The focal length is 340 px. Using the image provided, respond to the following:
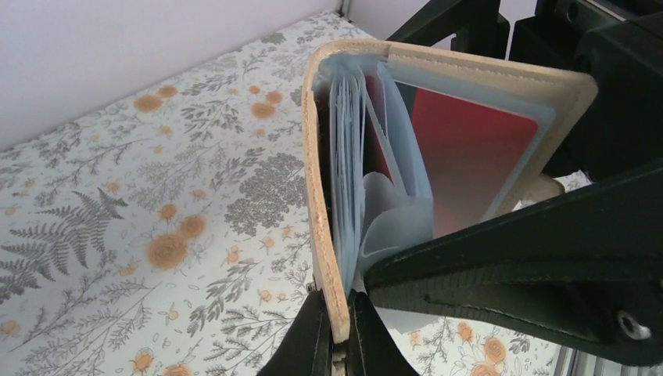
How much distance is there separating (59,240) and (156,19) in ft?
1.11

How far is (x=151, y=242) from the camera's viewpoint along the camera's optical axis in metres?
0.41

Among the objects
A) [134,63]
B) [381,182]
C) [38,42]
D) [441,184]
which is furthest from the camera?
[134,63]

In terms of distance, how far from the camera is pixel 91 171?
0.45 m

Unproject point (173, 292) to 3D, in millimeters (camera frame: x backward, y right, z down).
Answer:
(-377, -178, 118)

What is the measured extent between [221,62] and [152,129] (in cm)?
20.2

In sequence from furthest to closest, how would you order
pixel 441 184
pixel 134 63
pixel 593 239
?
pixel 134 63
pixel 441 184
pixel 593 239

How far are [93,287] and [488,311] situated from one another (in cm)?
41.4

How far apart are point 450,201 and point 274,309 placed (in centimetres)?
31.8

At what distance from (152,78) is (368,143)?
582mm

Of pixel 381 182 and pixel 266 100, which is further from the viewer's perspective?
pixel 266 100

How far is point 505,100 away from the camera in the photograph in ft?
0.32

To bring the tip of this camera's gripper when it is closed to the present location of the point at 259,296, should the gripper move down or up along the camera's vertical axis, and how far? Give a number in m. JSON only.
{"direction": "down", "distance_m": 0.092}

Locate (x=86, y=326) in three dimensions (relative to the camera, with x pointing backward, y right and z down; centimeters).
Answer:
(-34.2, -25.2, 14.2)

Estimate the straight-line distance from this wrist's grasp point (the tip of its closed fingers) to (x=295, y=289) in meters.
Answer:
0.33

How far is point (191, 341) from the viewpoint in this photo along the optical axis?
352mm

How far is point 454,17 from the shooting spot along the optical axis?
5.20 inches

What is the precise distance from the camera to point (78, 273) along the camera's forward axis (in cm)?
37.0

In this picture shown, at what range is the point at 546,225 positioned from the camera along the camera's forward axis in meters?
0.07

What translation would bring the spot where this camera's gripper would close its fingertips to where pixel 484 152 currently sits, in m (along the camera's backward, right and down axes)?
(-0.010, 0.046, -0.045)

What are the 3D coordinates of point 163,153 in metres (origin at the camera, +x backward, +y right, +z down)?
(-0.486, -0.244, -0.049)

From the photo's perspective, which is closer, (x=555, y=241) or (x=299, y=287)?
(x=555, y=241)

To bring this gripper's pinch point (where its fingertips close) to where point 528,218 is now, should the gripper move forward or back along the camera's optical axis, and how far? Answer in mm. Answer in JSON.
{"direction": "back", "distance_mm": 22}

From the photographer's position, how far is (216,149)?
0.51 meters

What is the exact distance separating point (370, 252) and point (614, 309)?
6.4 centimetres

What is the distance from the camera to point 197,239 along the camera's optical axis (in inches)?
16.50

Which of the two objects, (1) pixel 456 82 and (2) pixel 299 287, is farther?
(2) pixel 299 287
